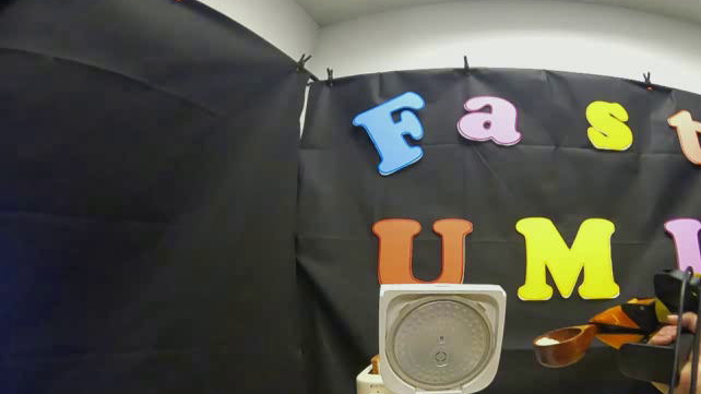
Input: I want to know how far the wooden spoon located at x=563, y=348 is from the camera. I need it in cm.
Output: 32.7 centimetres
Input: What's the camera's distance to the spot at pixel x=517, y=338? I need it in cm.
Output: 88.6 centimetres
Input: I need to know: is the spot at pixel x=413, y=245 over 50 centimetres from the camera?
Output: yes
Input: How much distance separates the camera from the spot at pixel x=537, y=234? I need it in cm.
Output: 100.1 centimetres
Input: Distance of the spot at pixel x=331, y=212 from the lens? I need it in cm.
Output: 118.1 centimetres
